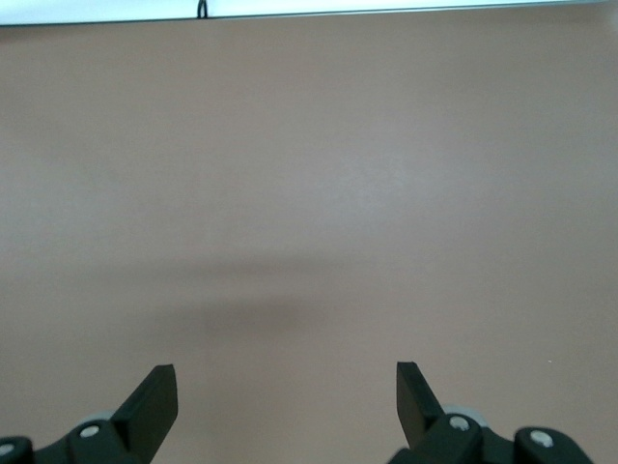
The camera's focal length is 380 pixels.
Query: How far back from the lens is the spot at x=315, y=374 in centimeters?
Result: 62.5 cm
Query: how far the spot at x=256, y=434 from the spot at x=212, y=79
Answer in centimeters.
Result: 59.8 cm
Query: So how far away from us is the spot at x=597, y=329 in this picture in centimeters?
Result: 60.7 cm
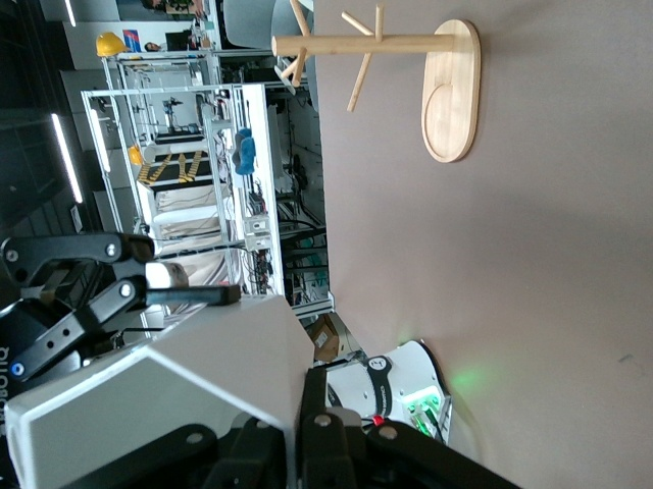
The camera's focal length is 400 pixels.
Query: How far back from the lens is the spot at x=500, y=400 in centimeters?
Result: 68.3 cm
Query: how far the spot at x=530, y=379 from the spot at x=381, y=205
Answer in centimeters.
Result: 54.2 cm
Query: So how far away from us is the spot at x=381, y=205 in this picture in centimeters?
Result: 101.2 cm
